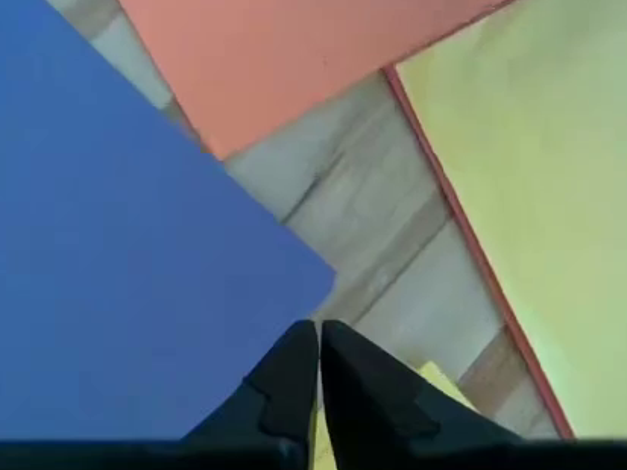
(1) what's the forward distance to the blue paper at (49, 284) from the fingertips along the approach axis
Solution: Approximately 11.3 centimeters.
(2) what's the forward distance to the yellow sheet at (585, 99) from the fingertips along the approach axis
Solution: Approximately 20.8 centimeters.
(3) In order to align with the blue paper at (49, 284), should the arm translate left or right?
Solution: Pretty sure it's left.
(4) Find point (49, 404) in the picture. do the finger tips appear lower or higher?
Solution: The finger tips are higher in the picture.
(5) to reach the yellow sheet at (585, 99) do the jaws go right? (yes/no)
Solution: yes
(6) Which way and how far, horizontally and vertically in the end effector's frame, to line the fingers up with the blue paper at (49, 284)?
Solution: The sideways and vertical offset from the gripper's axis to the blue paper at (49, 284) is 11.6 centimeters to the left and 3.2 centimeters down.
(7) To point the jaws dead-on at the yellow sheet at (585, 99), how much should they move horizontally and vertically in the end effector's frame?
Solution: It's 17.2 centimeters to the right and 4.7 centimeters up in the gripper's frame.
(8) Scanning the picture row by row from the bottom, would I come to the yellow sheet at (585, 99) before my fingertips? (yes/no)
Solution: No.
